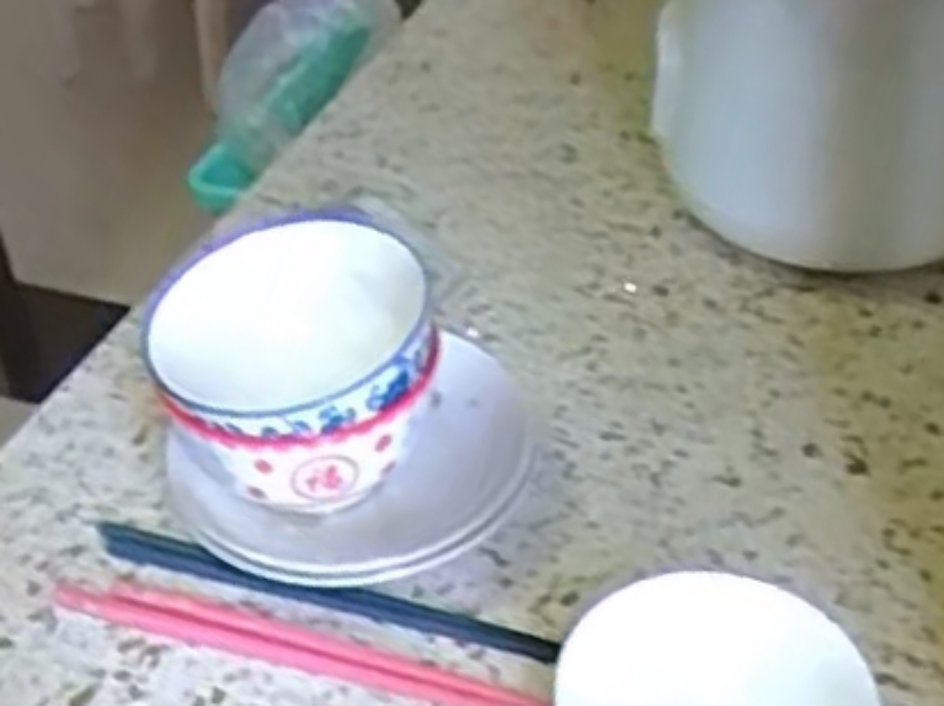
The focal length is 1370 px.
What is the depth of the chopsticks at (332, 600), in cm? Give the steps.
Opposite edges: (100, 535), (558, 655)
Real size ≈ 20.8 cm
Size in the image = √((558 - 100)² + (655 - 535)²) = 473 px
Distance from the camera = focal length × real size / size in the image = 1370 × 20.8 / 473 = 60.2 cm
